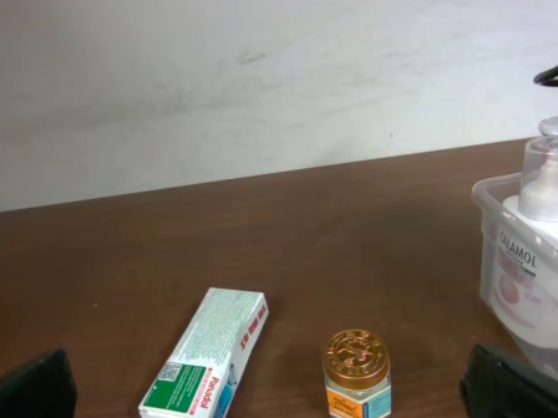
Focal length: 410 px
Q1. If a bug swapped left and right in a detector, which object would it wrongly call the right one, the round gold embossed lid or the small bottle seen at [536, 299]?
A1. The round gold embossed lid

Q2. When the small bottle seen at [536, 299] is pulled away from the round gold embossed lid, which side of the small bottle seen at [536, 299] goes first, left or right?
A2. Right

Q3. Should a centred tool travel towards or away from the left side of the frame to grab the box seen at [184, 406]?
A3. Towards

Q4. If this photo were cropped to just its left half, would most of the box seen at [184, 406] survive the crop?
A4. Yes

